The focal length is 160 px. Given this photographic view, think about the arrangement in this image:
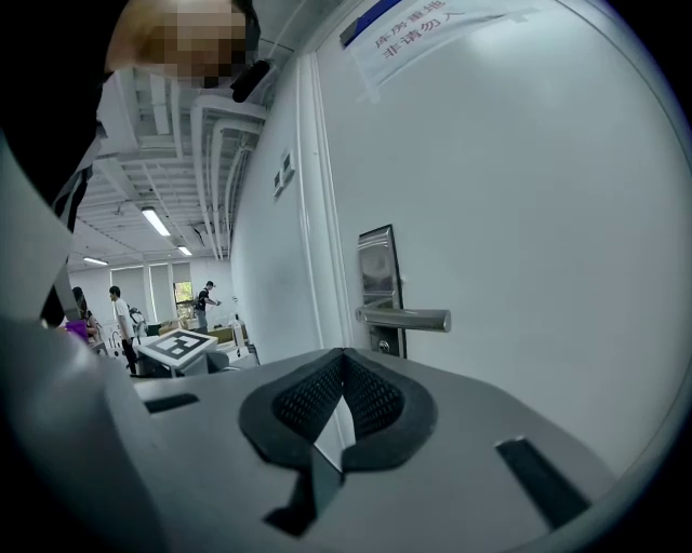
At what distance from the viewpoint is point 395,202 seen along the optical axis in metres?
0.231

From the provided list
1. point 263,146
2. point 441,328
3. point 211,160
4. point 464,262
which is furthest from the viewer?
point 211,160

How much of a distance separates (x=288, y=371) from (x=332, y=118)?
1.627ft

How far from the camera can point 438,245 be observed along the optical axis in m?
0.190

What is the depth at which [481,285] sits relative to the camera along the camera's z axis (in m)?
0.154

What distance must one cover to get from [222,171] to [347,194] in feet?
7.248

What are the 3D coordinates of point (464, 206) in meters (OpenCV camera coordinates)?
(0.138, -0.073, 0.159)

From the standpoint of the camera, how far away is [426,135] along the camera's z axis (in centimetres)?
17.4

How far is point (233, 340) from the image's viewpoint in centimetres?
233.7

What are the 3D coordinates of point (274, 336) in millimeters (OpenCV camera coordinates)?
(-437, 410, 911)

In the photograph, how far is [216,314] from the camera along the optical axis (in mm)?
3774

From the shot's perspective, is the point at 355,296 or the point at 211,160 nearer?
the point at 355,296

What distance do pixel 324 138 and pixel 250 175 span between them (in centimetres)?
124.4

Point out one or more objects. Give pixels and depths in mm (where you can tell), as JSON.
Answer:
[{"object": "handle", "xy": [407, 317], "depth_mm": 169}, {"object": "paper notice", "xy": [416, 26]}]

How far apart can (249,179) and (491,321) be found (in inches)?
67.88

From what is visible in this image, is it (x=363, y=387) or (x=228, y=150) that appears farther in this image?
(x=228, y=150)

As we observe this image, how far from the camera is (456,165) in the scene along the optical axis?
155mm

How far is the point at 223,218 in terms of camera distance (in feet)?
7.754
